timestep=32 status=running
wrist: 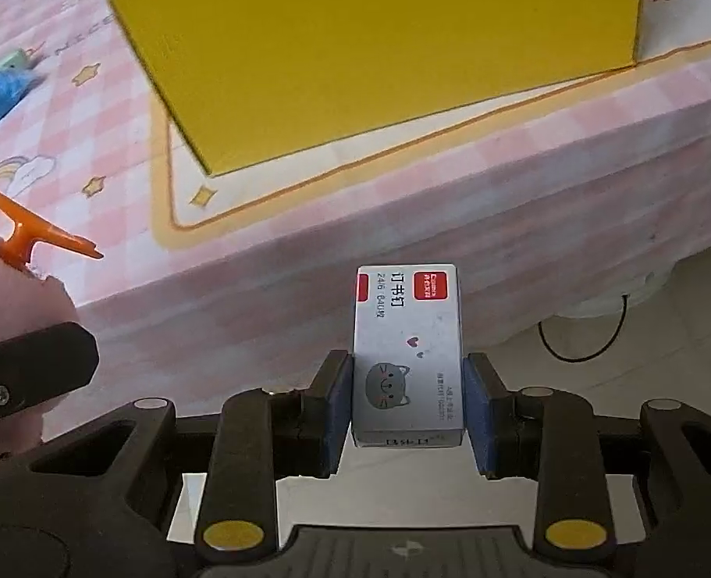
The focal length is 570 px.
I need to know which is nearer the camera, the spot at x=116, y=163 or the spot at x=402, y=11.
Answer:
The spot at x=402, y=11
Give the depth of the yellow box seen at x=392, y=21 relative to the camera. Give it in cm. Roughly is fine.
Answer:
About 24 cm
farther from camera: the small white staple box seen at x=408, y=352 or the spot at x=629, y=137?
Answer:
The spot at x=629, y=137
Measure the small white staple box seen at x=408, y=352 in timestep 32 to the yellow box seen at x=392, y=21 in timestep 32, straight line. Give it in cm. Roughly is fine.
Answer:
About 16 cm
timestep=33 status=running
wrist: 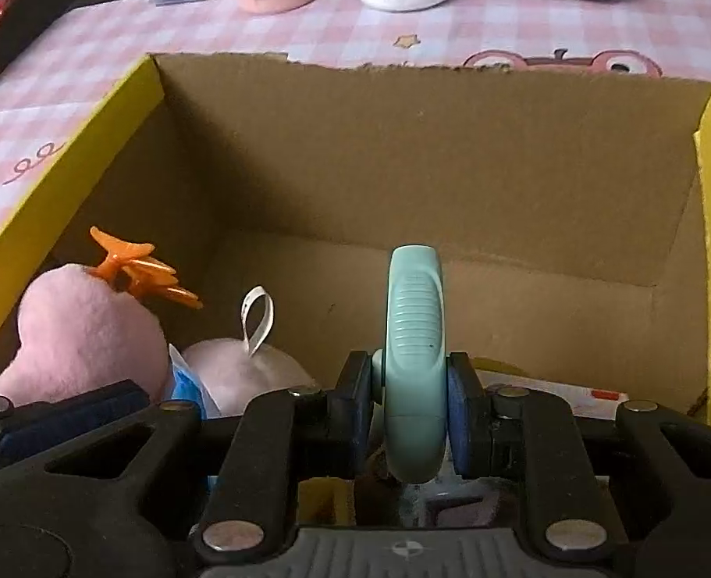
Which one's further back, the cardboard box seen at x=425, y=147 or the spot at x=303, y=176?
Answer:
The spot at x=303, y=176
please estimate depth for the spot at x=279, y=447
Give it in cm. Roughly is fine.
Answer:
About 8 cm
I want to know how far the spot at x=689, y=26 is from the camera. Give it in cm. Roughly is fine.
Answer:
About 38 cm
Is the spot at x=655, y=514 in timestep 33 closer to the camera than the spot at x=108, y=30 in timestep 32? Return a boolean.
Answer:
True
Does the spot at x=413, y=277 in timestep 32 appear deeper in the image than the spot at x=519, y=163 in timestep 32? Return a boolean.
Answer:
False
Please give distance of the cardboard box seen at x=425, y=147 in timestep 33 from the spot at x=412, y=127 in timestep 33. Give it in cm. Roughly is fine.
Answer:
About 1 cm
